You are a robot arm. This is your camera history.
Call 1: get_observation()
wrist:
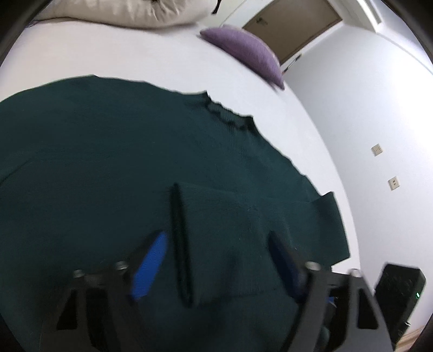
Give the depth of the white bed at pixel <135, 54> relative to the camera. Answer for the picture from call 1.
Roughly 193 millimeters.
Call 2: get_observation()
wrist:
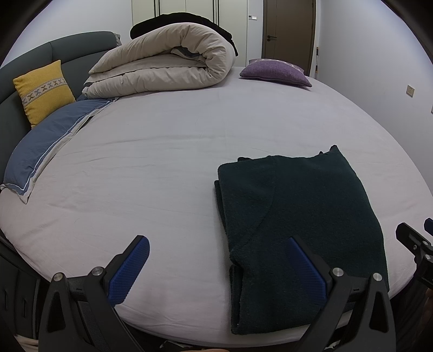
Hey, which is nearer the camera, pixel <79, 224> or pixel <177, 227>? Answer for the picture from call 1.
Pixel <79, 224>.
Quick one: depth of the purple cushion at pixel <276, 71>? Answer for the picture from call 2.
I'd say 737 millimeters.
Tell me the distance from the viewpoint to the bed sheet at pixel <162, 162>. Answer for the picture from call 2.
Roughly 310 millimeters.
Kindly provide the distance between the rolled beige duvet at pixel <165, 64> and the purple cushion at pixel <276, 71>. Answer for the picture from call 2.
The distance is about 607 millimeters.
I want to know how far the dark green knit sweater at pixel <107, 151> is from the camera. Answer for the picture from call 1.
I'd say 108 millimeters.
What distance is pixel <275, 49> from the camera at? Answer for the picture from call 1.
I'd estimate 1700 millimeters.
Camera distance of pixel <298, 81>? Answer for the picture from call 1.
Approximately 1683 millimeters.
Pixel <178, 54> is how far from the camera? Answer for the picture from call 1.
Approximately 272 millimeters.
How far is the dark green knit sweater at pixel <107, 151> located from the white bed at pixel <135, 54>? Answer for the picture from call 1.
The distance is about 226 millimeters.
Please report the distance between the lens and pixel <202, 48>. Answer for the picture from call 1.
Pixel <202, 48> sits about 374 millimeters away.
